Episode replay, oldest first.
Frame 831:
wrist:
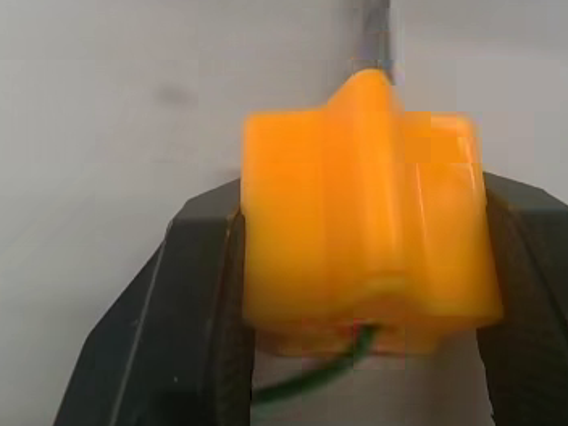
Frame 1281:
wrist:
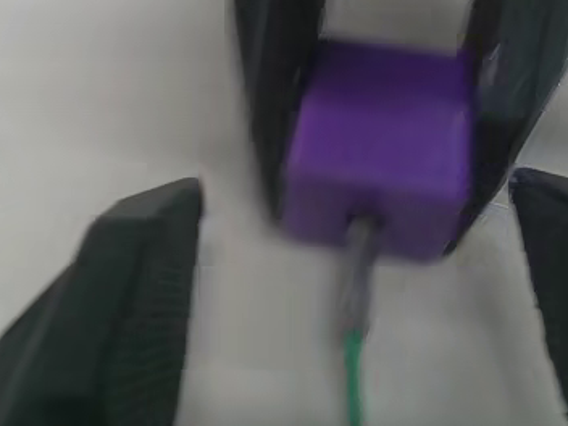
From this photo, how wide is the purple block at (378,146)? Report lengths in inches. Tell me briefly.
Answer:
It's about 1.2 inches across.
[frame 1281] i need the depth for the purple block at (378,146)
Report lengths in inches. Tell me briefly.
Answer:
That's 4.2 inches.
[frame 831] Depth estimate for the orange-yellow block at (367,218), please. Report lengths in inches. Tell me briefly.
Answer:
Depth: 2.9 inches.
